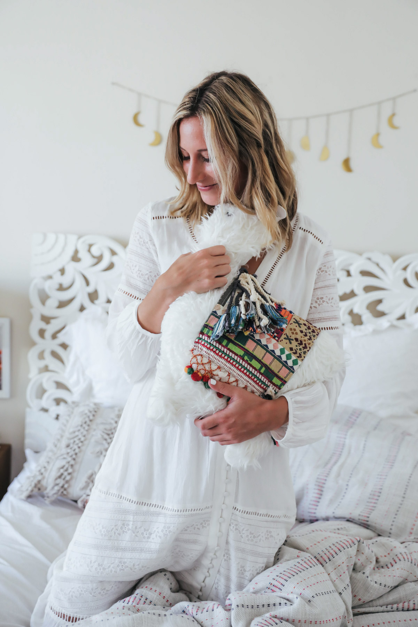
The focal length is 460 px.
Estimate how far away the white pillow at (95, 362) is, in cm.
178.3
